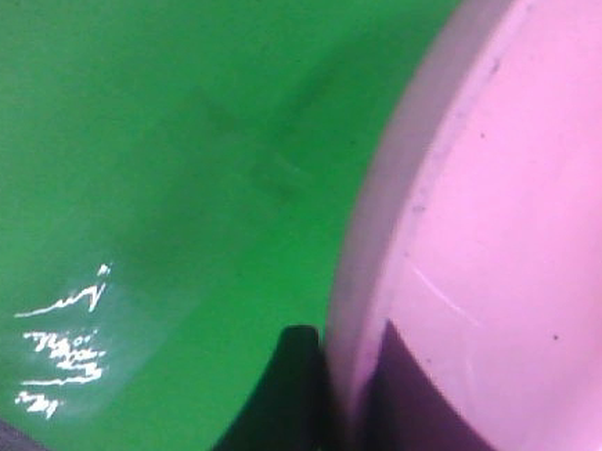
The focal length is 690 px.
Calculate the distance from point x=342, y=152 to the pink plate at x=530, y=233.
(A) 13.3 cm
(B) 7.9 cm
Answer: (A) 13.3 cm
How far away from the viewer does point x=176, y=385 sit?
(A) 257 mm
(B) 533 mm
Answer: (A) 257 mm
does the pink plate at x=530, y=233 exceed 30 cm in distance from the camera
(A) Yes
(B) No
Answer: (B) No
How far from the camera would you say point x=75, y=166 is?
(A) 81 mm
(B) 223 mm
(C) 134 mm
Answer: (B) 223 mm
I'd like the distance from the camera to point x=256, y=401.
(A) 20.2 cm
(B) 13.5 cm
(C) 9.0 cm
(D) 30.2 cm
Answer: (C) 9.0 cm
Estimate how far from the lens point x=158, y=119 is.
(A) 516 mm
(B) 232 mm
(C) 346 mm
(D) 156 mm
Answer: (B) 232 mm
